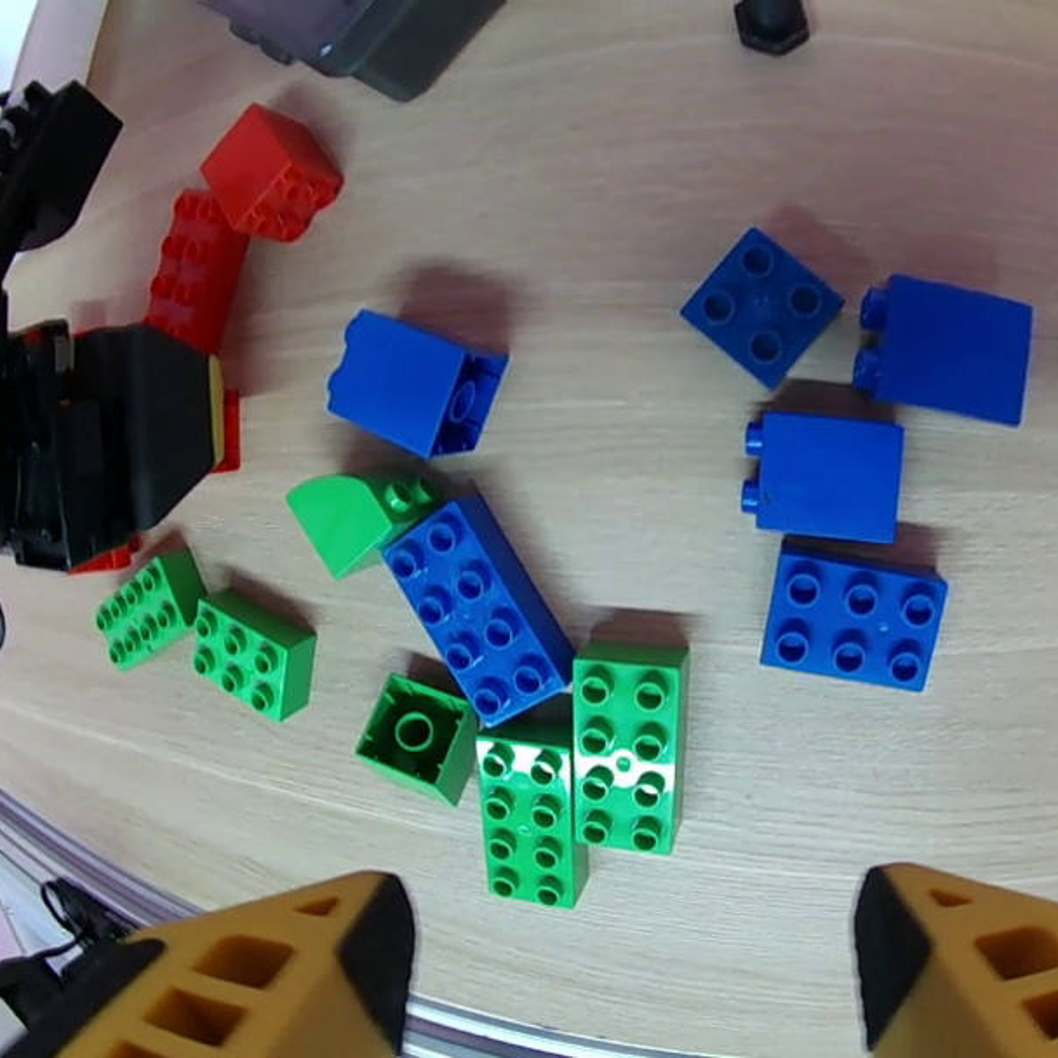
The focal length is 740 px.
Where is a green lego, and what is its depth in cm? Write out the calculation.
Pixel: (632, 688)
Edge pixels: (575, 749), (683, 749)
Size in the image = 683 − 575 = 108 px
Physical size ≈ 3.2 cm
Distance = focal length × physical size ÷ size in the image = 740 × 3.2 ÷ 108 = 21.9 cm
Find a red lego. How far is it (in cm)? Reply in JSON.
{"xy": [268, 174], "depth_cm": 19.3}
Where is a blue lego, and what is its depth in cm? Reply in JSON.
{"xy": [763, 307], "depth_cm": 18.0}
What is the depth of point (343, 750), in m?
0.261
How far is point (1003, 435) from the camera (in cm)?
18.8
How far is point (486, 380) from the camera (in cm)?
21.3
